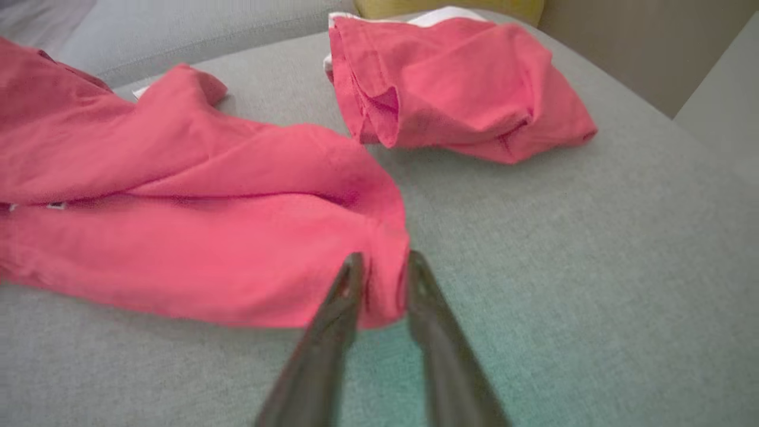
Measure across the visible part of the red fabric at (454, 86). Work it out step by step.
Physical size ≈ 16.2 cm
Edges: (332, 72), (582, 102)
Size in pixels = √((582 - 332)² + (102 - 72)²) = 252 px
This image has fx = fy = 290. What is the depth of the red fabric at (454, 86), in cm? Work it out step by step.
Distance = focal length × physical size / size in pixels = 290 × 16.2 / 252 = 18.6 cm
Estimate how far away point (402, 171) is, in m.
0.19
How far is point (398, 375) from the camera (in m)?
0.13
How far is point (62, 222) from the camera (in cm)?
15.2
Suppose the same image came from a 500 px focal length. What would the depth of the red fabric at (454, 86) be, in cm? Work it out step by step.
Distance = focal length × physical size / size in pixels = 500 × 16.2 / 252 = 32.1 cm
